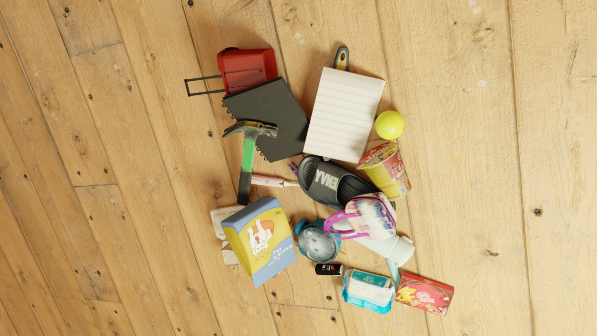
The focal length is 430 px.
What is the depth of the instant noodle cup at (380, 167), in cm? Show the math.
Opposite edges: (366, 152), (407, 193)
True span parallel to the image plane: about 13.5 cm
Span in pixels = sqrt((407 - 366)^2 + (193 - 152)^2) = 58 px
Distance = focal length * true span / span in pixels = 430 * 13.5 / 58 = 100.1 cm
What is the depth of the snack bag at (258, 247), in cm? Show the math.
Opposite edges: (244, 207), (281, 270)
True span parallel to the image plane: about 20.3 cm
Span in pixels = sqrt((281 - 244)^2 + (270 - 207)^2) = 73 px
Distance = focal length * true span / span in pixels = 430 * 20.3 / 73 = 119.6 cm
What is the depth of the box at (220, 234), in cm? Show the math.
Opposite edges: (234, 204), (228, 265)
True span parallel to the image plane: about 18.2 cm
Span in pixels = sqrt((234 - 228)^2 + (265 - 204)^2) = 61 px
Distance = focal length * true span / span in pixels = 430 * 18.2 / 61 = 128.3 cm
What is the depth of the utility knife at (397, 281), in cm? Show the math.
Opposite edges: (389, 259), (407, 307)
True span parallel to the image plane: about 13.5 cm
Span in pixels = sqrt((407 - 389)^2 + (307 - 259)^2) = 51 px
Distance = focal length * true span / span in pixels = 430 * 13.5 / 51 = 113.8 cm
